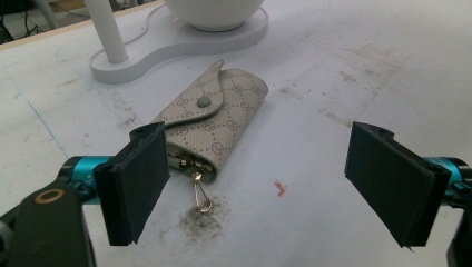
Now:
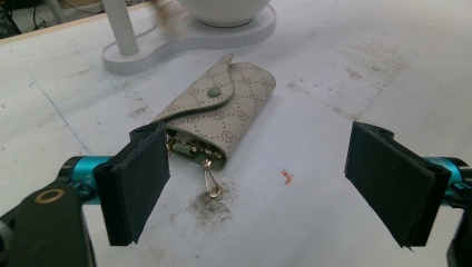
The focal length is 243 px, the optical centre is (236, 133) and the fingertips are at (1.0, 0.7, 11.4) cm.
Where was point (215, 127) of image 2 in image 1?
[205, 139]
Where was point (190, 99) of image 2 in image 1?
[179, 110]
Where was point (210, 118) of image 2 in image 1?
[200, 129]
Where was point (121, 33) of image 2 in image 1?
[109, 41]
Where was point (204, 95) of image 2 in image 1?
[193, 105]
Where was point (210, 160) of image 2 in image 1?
[201, 173]
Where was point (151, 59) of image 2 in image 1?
[141, 67]
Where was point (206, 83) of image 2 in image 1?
[195, 93]
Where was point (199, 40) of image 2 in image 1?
[190, 46]
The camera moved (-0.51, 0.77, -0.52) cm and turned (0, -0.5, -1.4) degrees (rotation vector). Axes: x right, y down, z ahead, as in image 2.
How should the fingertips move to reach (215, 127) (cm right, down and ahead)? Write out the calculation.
In image 1: (205, 139)
Lens distortion: small
Without the rotation = (205, 139) rotated by (0, 0.5, 1.4) degrees = (207, 138)
Disparity in y = 138 - 127 = 11 px
Pixels from centre = 138 - 133 = 5 px
Depth = (focal length × move down - pixels from centre × move ahead) / disparity = (243 × 0.77 - 5 × (-0.52)) / 11 = (187.11 - (-2.6)) / 11 = 189.71 / 11 = 17.2 cm
Right of the camera = (x - centre x) × depth / focal length = (215 - 236) × 17.2 / 243 = -1.5 cm
Down from the camera = (y - centre y) × depth / focal length = (127 - 133) × 17.2 / 243 = -0.4 cm
From the fingertips = (right, down, depth) - fingertips = (-1.5, -0.4, 17.2) - (1.0, 0.7, 11.4) = (-2.5, -1.1, 5.8) cm
Between the fingers? no
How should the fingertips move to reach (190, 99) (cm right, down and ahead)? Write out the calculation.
In image 1: (179, 110)
Lens distortion: small
Without the rotation = (179, 110) rotated by (0, 0.5, 1.4) degrees = (182, 109)
Disparity in y = 109 - 99 = 10 px
Pixels from centre = 109 - 133 = -24 px
Depth = (focal length × move down - pixels from centre × move ahead) / disparity = (243 × 0.77 - (-24) × (-0.52)) / 10 = (187.11 - 12.48) / 10 = 174.63 / 10 = 17.5 cm
Right of the camera = (x - centre x) × depth / focal length = (190 - 236) × 17.5 / 243 = -3.3 cm
Down from the camera = (y - centre y) × depth / focal length = (99 - 133) × 17.5 / 243 = -2.4 cm
From the fingertips = (right, down, depth) - fingertips = (-3.3, -2.4, 17.5) - (1.0, 0.7, 11.4) = (-4.3, -3.1, 6.1) cm
Between the fingers? no
